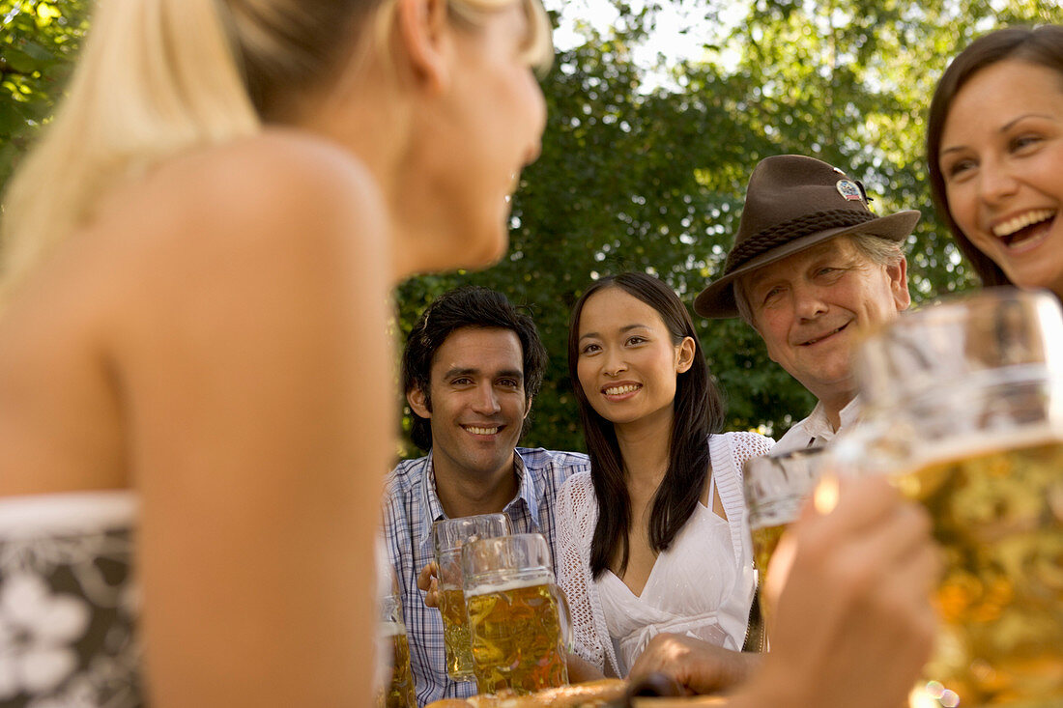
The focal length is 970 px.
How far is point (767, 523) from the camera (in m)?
1.460
